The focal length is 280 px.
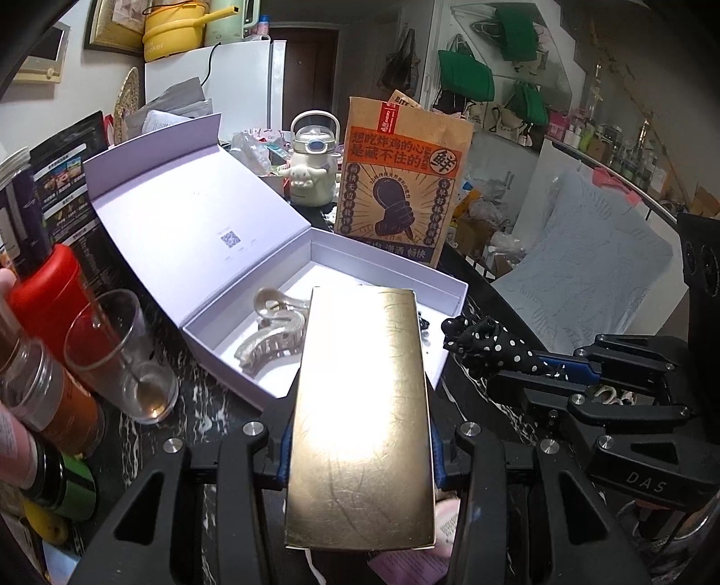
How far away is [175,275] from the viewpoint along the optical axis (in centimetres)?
23.2

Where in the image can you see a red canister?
(50, 297)

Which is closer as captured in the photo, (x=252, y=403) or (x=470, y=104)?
(x=252, y=403)

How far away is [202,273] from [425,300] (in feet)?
0.866

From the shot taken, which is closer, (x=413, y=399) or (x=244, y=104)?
(x=413, y=399)

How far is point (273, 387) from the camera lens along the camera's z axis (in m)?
0.249

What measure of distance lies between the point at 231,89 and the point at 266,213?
0.755 metres

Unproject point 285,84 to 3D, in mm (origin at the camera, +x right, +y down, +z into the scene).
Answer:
(-950, -2846, 2638)

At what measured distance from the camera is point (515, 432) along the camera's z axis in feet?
0.761

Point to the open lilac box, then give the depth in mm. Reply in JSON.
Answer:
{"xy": [450, 288], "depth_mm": 320}

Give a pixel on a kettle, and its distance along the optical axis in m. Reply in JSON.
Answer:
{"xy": [313, 167], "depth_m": 0.459}

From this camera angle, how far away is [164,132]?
0.794 feet

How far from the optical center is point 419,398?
0.087m

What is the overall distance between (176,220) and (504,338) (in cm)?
33.0

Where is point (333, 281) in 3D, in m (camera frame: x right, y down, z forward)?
(-0.034, -0.030, 0.369)

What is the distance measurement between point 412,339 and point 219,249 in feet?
0.835

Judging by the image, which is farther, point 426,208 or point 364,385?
point 426,208

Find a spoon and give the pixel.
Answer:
[122, 356]

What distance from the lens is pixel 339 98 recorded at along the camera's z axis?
2871mm

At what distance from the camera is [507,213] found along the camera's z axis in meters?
1.775

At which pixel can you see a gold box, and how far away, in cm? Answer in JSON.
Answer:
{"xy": [360, 405], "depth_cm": 8.4}

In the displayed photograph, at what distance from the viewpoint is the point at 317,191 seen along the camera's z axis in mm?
490
